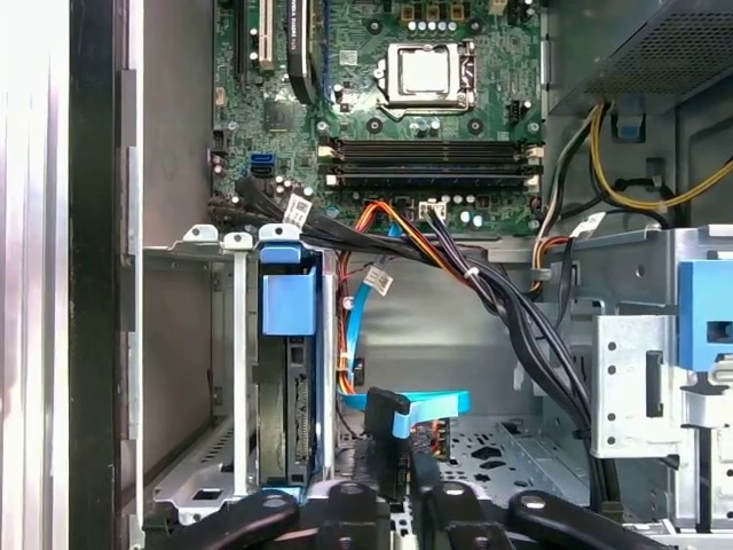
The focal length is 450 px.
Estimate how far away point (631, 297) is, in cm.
22.4
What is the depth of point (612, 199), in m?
0.304
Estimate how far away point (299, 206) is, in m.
0.264
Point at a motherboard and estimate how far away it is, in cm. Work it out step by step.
Location: (352, 102)
Edge pixels: (213, 118), (541, 118)
Span in the image = 541 − 213 = 328 px
Actual span ≈ 24.5 cm
Distance from the camera = focal length × actual span ÷ span in the image = 450 × 24.5 ÷ 328 = 33.6 cm
